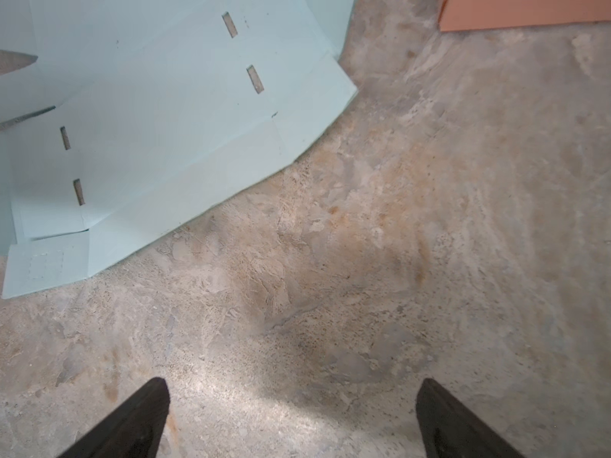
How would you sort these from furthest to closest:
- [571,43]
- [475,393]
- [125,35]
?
[125,35] → [571,43] → [475,393]

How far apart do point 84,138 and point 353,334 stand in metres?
0.23

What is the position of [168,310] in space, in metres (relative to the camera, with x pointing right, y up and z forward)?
(-0.086, -0.048, 0.152)

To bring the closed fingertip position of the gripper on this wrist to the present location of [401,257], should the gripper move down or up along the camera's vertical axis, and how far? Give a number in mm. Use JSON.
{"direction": "up", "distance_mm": 42}

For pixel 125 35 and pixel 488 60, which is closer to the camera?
pixel 488 60

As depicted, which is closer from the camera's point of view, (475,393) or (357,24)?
(475,393)

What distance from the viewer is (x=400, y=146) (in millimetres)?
150

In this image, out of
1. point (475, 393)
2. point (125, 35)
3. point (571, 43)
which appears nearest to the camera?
point (475, 393)

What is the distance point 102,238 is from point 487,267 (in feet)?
0.76

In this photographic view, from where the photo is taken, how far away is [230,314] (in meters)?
0.15

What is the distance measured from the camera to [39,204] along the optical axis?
181 millimetres

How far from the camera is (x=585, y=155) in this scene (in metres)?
0.14

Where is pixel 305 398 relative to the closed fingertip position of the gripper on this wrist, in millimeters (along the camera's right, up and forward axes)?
(8, -28, 42)

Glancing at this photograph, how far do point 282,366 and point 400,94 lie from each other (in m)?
0.16

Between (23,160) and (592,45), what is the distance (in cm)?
36.8

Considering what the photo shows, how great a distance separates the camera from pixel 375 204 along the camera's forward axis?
14.6 centimetres

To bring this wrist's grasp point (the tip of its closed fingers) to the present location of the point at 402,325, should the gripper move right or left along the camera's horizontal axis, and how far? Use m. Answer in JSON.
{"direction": "right", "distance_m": 0.057}

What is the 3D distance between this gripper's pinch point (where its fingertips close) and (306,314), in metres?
0.05

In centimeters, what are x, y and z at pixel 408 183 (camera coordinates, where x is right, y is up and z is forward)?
(5.5, 2.2, 14.5)

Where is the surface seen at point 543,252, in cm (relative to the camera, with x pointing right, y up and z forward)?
(11.2, -1.1, 13.1)

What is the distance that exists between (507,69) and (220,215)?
0.17 meters

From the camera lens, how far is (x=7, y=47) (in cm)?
21.5

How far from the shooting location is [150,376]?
146 mm

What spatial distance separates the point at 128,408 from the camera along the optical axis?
70mm

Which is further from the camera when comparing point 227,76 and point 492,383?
point 227,76

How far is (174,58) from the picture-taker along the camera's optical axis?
184 millimetres

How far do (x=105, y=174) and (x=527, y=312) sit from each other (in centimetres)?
26.2
